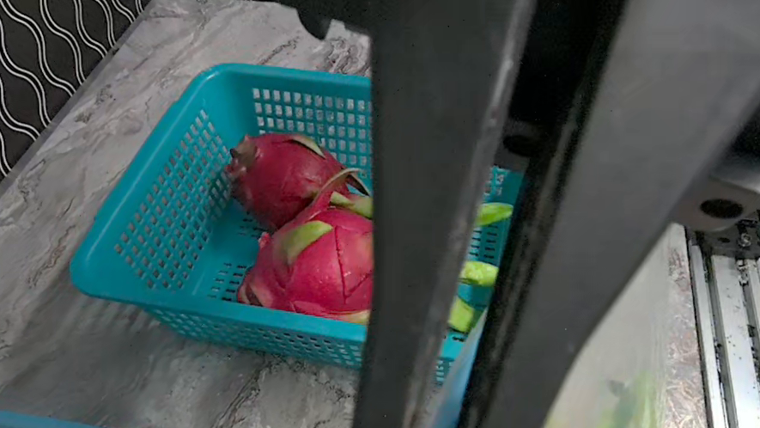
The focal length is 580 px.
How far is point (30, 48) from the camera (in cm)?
66.4
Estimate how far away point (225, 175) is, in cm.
56.8
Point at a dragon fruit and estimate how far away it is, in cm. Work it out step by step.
Location: (280, 168)
Edge pixels: (242, 204), (310, 138)
Apparent size = sqrt((310 - 242)^2 + (204 - 138)^2) = 95 px
Physical size ≈ 8.1 cm
Distance from the camera = focal length * physical size / apparent size = 580 * 8.1 / 95 = 49.5 cm
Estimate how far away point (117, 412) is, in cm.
46.4
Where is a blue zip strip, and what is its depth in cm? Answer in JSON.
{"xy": [27, 426], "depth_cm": 45.9}
